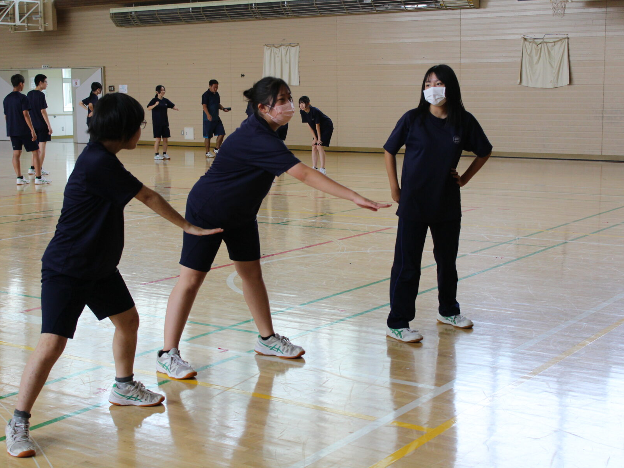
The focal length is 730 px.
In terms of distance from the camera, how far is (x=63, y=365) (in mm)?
3645

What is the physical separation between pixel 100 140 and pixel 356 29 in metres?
17.5

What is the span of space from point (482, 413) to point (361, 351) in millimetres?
974

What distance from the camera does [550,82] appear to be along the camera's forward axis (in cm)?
1737

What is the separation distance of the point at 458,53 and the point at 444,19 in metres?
0.92

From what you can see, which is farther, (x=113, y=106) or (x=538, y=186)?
(x=538, y=186)

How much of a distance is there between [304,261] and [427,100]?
2.55 meters

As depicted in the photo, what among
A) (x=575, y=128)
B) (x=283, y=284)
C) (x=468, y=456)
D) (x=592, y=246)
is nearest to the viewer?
(x=468, y=456)

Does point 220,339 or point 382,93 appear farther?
point 382,93

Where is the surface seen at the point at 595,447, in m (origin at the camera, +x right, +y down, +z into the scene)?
(1.05, 0.79, 2.70)

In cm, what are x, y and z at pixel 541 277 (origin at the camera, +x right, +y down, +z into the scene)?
(176, 33, 560)

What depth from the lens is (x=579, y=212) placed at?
30.0 ft

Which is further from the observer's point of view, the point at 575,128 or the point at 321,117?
the point at 575,128

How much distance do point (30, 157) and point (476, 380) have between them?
16365 mm

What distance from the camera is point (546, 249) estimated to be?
6717 mm

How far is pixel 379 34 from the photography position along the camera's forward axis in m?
19.2

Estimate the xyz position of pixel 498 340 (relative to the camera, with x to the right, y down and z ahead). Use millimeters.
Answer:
(1047, 598, 4097)

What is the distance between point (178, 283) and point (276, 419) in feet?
3.03

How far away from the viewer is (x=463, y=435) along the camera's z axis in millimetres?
2838

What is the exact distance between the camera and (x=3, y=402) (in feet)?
10.3

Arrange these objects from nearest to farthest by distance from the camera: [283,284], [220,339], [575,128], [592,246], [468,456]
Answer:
1. [468,456]
2. [220,339]
3. [283,284]
4. [592,246]
5. [575,128]

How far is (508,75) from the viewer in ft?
58.4

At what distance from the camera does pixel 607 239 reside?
23.7 feet
